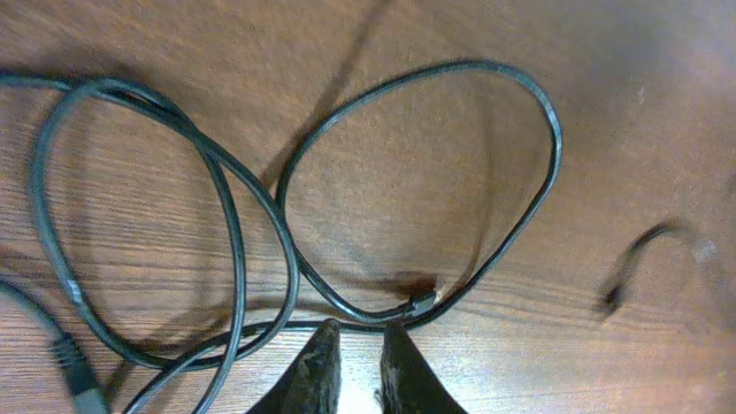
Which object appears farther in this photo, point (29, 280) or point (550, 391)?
point (550, 391)

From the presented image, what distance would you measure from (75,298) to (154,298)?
31 mm

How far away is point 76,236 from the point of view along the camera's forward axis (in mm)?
159

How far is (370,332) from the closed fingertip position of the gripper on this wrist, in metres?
0.152

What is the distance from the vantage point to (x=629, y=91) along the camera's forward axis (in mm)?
331

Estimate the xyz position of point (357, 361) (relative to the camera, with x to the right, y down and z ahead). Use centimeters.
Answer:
(-0.8, 9.9, 24.1)

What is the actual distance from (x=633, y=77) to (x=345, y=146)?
0.288 metres

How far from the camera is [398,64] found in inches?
8.59

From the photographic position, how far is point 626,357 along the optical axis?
413 millimetres

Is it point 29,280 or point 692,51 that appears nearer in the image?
point 29,280

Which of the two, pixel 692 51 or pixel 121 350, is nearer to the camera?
pixel 121 350

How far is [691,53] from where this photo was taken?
0.369m

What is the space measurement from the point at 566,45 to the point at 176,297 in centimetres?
31.4

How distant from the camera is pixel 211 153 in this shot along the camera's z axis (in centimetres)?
16.4

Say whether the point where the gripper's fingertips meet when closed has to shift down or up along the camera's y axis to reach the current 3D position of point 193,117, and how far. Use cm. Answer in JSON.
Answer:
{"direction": "up", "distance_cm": 7.6}

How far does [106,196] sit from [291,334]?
0.387 feet

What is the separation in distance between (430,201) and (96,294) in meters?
0.187

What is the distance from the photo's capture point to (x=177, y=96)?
16.9cm

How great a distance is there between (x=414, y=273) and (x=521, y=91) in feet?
0.497

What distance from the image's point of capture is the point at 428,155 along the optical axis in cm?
24.0

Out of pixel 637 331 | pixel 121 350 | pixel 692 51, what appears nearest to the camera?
pixel 121 350

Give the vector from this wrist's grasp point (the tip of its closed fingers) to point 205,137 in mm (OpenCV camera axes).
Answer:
(-70, -64, 66)

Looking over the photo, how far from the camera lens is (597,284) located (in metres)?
0.359

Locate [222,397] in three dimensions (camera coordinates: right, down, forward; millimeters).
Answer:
(-80, 104, 203)

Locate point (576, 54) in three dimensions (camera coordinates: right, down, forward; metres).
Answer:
(0.163, -0.120, 0.290)

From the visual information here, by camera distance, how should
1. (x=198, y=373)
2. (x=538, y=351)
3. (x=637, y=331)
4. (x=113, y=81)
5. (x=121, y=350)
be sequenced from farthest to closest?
(x=637, y=331), (x=538, y=351), (x=198, y=373), (x=121, y=350), (x=113, y=81)

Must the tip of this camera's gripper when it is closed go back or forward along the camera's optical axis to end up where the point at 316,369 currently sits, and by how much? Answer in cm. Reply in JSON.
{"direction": "back", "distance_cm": 2.8}
